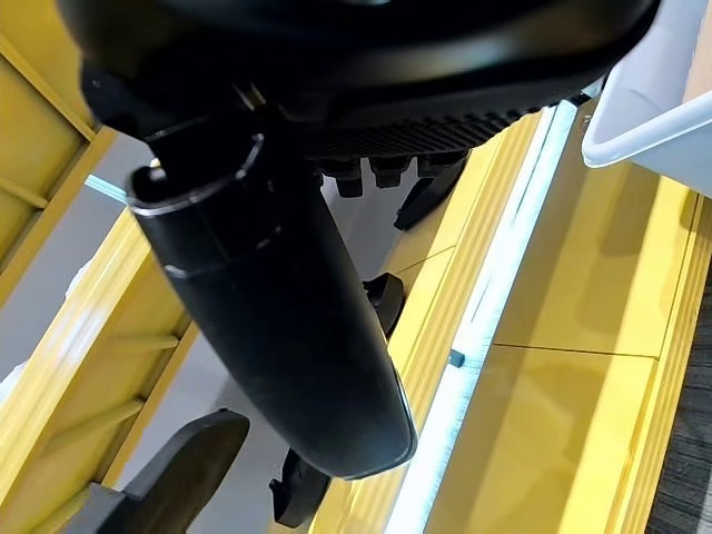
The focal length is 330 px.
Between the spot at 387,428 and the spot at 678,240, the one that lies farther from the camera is the spot at 678,240.
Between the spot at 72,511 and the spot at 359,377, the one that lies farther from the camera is the spot at 72,511.
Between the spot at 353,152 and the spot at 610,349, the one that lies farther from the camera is the spot at 610,349.
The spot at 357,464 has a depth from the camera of 78 mm.
